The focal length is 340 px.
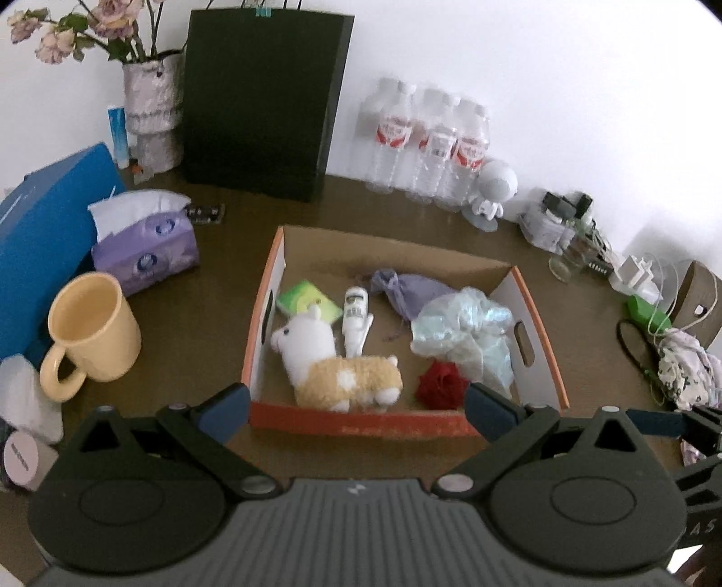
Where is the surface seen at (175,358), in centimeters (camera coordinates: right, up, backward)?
(-20.1, -6.0, -33.0)

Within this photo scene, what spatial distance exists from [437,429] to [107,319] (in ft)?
1.270

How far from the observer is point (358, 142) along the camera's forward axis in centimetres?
59.8

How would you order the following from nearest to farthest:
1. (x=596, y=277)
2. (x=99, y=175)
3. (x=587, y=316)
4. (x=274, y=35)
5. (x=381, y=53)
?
1. (x=99, y=175)
2. (x=274, y=35)
3. (x=381, y=53)
4. (x=587, y=316)
5. (x=596, y=277)

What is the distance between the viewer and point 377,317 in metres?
0.421

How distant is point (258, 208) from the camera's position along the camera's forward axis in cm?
52.7

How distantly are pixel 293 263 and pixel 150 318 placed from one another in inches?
7.78

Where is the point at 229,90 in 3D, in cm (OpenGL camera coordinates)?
(-20.0, 32.9, -42.1)

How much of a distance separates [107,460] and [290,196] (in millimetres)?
548

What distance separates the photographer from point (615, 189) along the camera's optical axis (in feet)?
1.901

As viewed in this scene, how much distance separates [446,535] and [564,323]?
56.6 cm

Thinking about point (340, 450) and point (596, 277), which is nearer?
point (340, 450)

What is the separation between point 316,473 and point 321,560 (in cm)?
27.7

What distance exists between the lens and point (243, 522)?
47 millimetres

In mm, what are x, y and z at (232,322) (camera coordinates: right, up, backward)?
(-148, -22, -377)

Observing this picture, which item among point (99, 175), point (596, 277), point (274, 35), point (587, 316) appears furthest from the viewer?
point (596, 277)

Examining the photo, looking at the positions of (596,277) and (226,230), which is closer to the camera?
(226,230)

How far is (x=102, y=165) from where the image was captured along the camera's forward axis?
1.061 feet

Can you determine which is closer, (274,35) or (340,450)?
(340,450)

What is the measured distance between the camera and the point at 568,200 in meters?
0.612

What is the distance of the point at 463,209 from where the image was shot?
2.120 feet

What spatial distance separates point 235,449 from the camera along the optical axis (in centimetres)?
28.5

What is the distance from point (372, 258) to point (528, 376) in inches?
9.83
